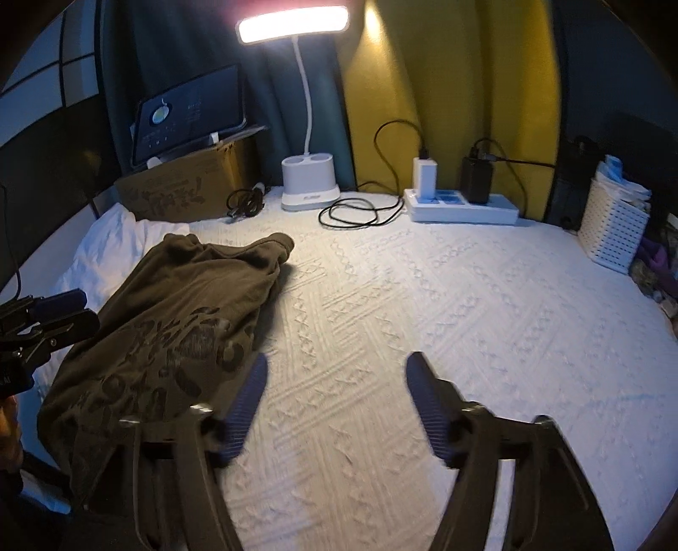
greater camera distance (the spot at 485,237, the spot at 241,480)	The spot at 485,237.
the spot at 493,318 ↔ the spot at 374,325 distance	11.8 centimeters.
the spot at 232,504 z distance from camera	12.2 centimeters.
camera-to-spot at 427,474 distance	13.2 centimeters.
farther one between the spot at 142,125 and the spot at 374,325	The spot at 142,125.
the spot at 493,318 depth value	21.8 centimeters.
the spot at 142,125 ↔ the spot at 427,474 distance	66.6 centimeters.
